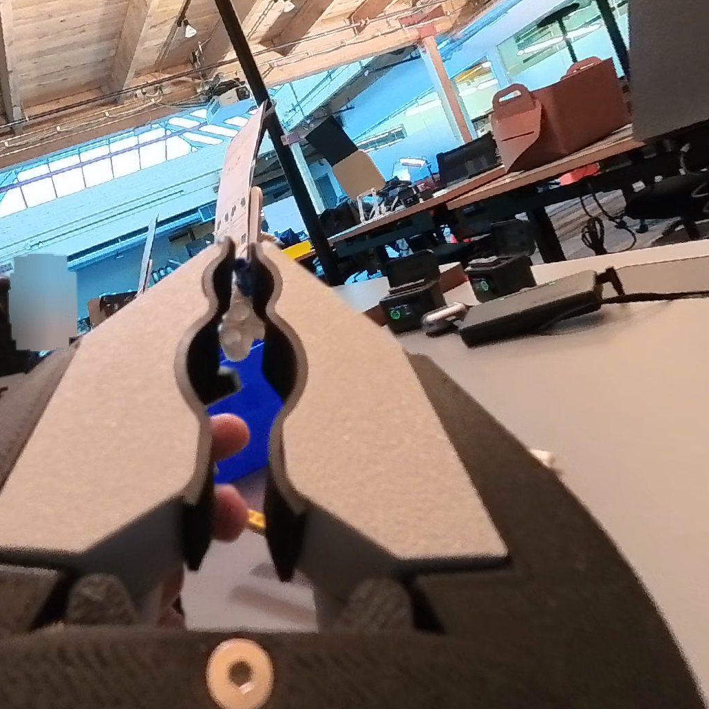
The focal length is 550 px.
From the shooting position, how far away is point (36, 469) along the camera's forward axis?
0.068m

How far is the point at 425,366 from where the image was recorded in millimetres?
97

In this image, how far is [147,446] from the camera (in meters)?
0.074

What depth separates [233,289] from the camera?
0.131 meters

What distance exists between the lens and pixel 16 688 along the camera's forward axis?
1.86 inches

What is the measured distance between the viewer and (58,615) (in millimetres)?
58

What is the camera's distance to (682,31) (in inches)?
15.91
